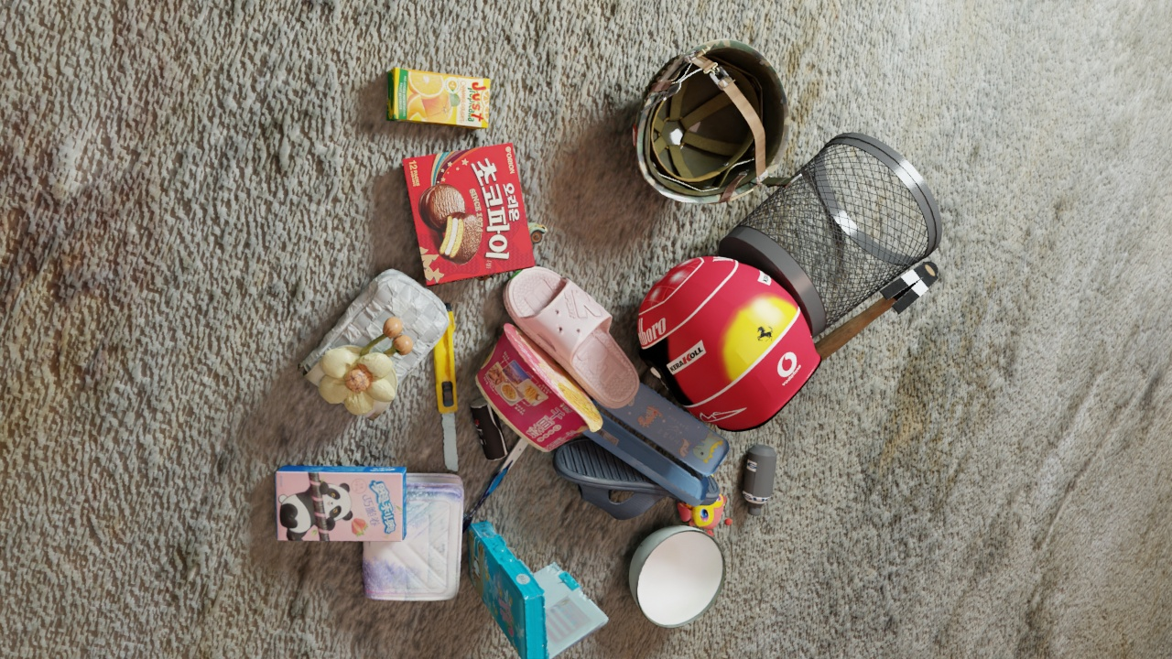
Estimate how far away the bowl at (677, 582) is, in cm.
126.3
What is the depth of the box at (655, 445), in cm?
118.3
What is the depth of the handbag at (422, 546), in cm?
108.7
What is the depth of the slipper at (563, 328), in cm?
111.4
